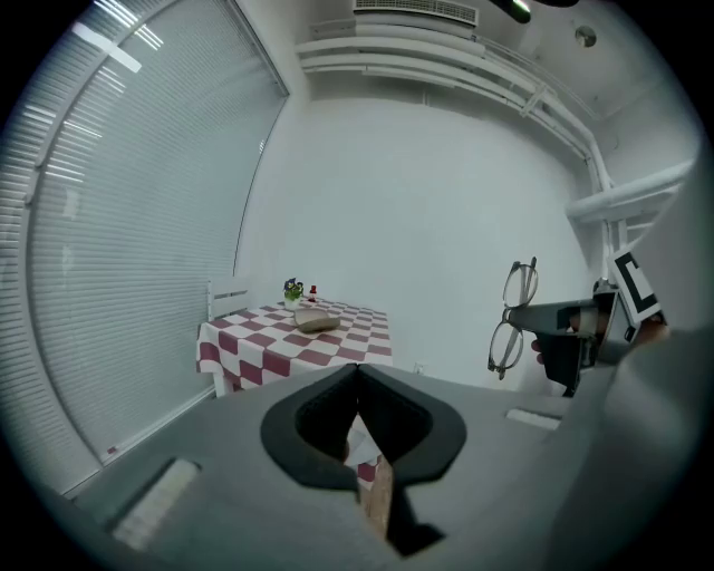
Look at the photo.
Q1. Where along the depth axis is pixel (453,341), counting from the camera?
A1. 111.1 cm.

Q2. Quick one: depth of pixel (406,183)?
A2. 106.5 cm.

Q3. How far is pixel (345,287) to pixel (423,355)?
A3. 76.3 cm.

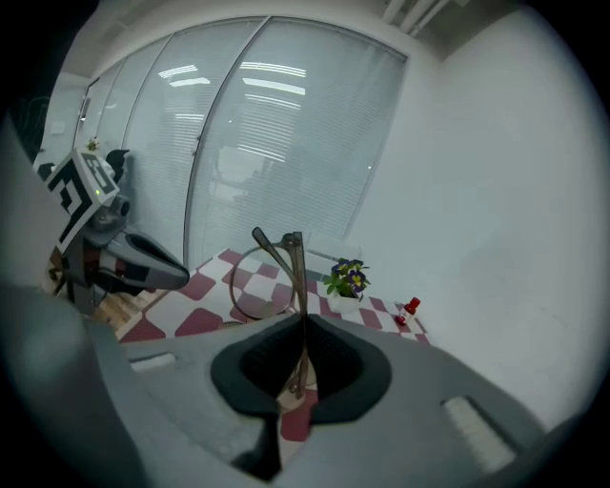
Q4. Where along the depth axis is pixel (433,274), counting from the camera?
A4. 46.1 cm.

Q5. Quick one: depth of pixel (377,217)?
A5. 81.7 cm.

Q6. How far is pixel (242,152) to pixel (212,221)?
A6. 49.0 cm.

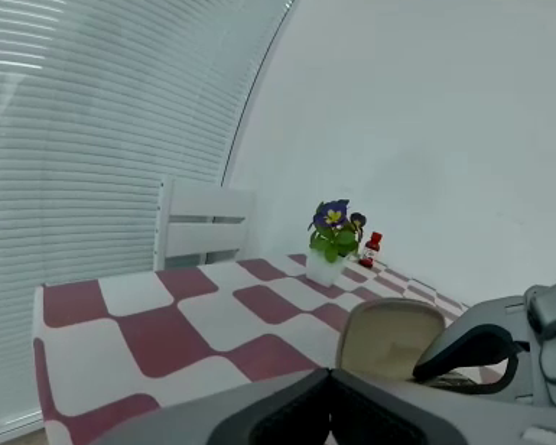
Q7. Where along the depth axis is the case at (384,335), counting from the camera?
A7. 16.0 cm.

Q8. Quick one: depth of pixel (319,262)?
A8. 36.1 cm.

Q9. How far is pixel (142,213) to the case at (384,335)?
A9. 70.8 cm.

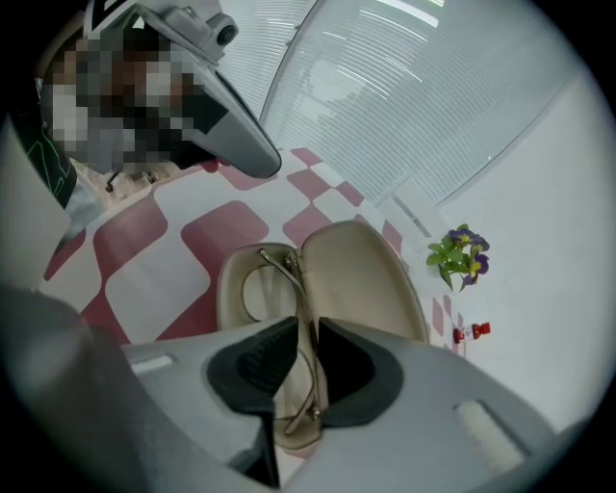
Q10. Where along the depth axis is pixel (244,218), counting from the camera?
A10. 15.8 cm.

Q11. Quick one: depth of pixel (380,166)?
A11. 60.2 cm.

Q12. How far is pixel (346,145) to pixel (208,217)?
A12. 73.7 cm.

